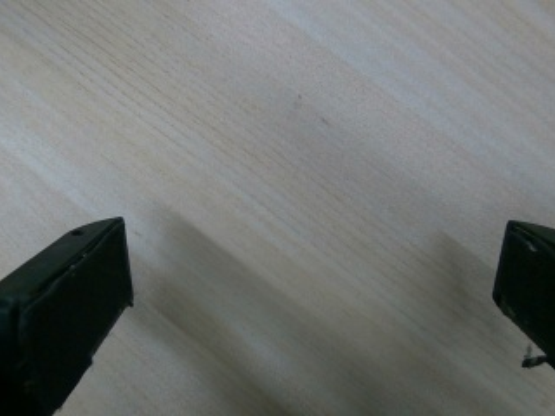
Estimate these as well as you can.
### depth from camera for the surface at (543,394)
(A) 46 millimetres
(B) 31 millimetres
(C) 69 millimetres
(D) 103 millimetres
D

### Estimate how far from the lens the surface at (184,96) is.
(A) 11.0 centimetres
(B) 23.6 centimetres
A

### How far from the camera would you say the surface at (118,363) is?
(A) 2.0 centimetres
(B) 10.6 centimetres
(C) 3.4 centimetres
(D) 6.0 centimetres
B

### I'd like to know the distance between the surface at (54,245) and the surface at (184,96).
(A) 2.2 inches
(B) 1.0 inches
A

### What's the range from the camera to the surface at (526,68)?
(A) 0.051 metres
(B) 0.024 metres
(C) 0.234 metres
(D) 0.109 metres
D

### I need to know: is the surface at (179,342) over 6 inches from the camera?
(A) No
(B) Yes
A

